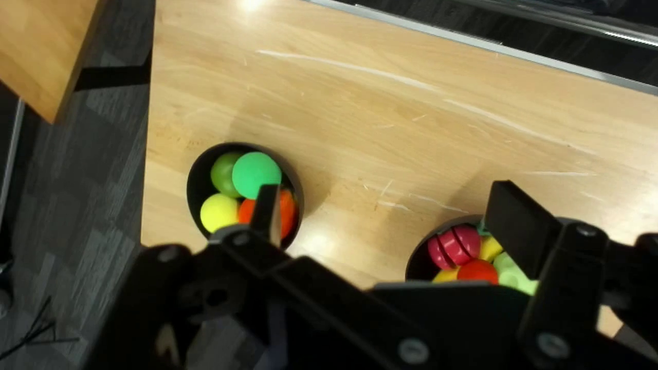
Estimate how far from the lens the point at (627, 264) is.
10.6 centimeters

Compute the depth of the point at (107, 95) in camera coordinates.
170.2 centimeters

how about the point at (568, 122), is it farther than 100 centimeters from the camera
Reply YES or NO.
NO

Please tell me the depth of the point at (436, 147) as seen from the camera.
47.0 centimeters

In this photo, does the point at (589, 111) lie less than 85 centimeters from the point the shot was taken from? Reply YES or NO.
YES

